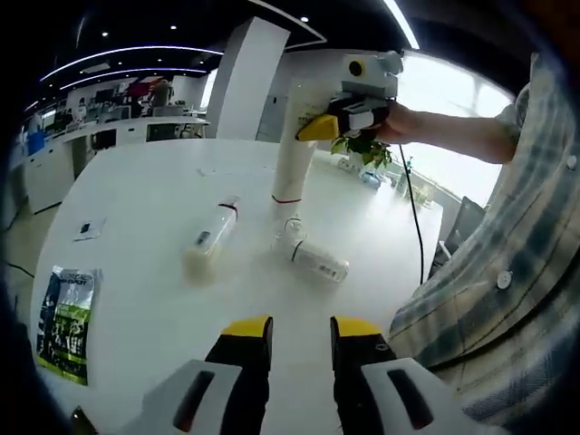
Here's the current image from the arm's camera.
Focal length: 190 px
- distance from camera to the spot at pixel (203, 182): 428 mm.
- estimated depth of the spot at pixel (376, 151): 939 mm.
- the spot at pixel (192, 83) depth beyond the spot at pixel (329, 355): 3729 mm.
